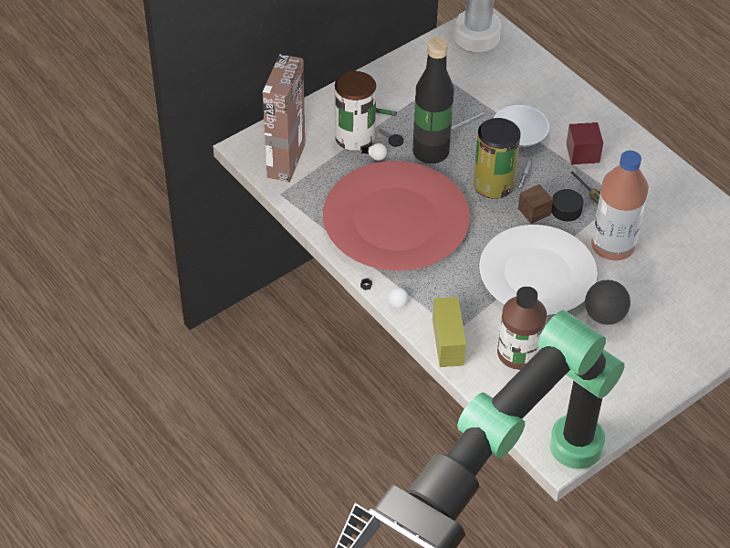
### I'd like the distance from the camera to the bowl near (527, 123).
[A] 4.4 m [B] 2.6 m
B

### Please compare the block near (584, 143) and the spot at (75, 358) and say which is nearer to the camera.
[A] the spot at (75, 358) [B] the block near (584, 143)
B

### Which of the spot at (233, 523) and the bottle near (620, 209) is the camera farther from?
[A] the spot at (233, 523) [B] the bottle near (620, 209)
A

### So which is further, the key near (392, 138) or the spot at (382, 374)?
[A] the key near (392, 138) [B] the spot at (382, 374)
B

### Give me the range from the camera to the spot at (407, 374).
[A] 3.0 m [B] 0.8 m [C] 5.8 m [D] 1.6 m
A

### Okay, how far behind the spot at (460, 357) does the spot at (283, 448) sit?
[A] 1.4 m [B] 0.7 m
B

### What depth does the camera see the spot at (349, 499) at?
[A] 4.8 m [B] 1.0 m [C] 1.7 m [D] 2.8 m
D

